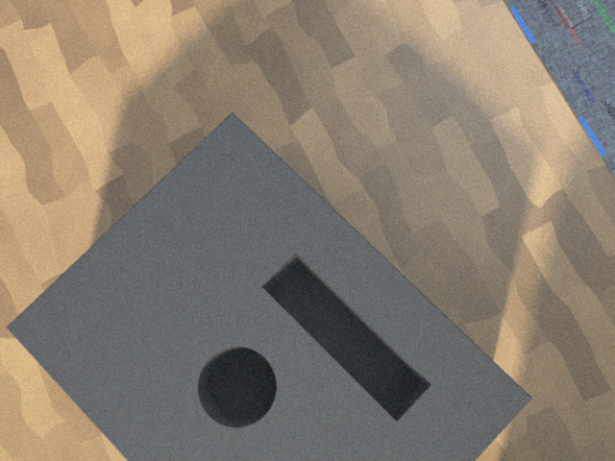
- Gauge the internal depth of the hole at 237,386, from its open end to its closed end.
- 2.9 cm
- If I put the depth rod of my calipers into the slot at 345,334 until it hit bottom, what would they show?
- 2.3 cm
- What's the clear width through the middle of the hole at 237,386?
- 3.0 cm
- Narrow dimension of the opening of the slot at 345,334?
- 1.9 cm
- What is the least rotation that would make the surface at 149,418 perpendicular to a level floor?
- 90 deg
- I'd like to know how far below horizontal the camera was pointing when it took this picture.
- 79 deg
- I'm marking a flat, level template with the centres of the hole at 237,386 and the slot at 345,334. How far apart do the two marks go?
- 4.5 cm
